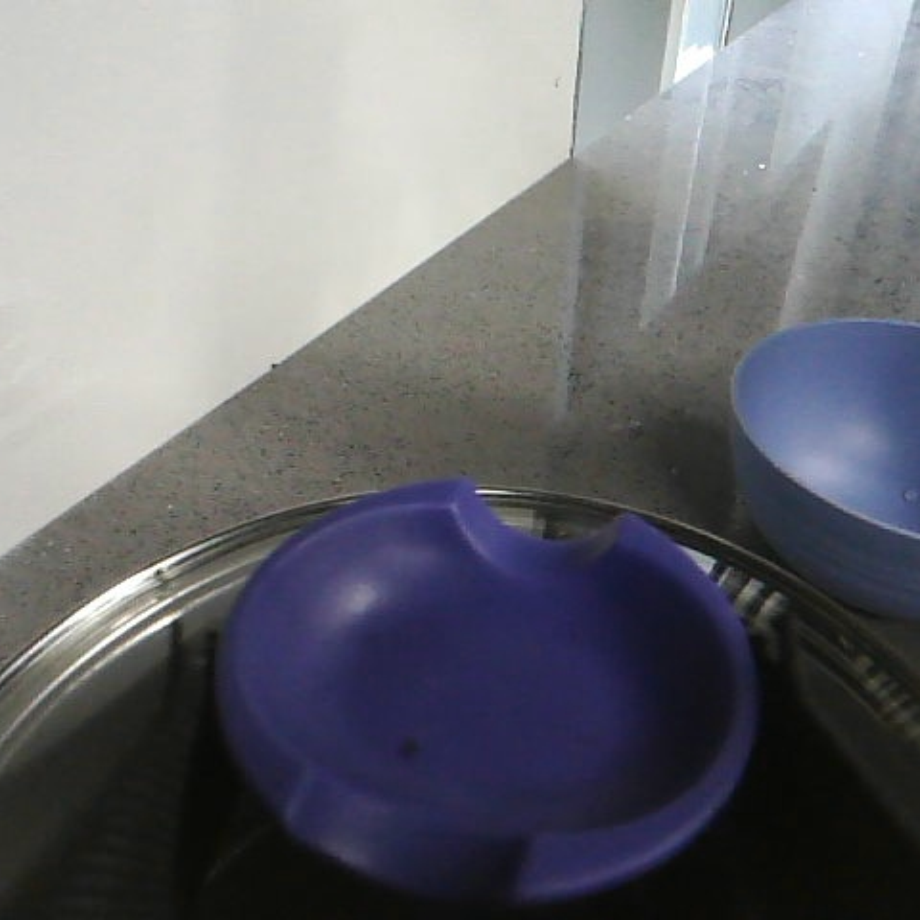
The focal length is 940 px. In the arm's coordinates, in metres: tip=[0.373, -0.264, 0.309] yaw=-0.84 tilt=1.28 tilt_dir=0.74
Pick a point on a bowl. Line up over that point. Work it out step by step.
Bowl: at (919, 468)
Going straight down, the gripper lands at: (488, 690)
Error right in the image ~ 0.188 m
Error up in the image ~ 0.250 m
Image right, in the arm's axes = (cos(yaw), sin(yaw)) = (cos(-0.84), sin(-0.84)) = (0.667, -0.745)
Image up, in the arm's axes = (-sin(yaw), cos(yaw)) = (0.745, 0.667)
Move = error right * image right + error up * image up = 0.188 * (0.667, -0.745) + 0.250 * (0.745, 0.667) = (0.312, 0.027) m
New position = tip + move = (0.373, -0.264) + (0.312, 0.027) = (0.685, -0.237) m
Length of the move = sqrt(0.312**2 + 0.027**2) = 0.313 m
Lined up to begin with (within 0.02 m)? 0.313 >= 0.02, so no
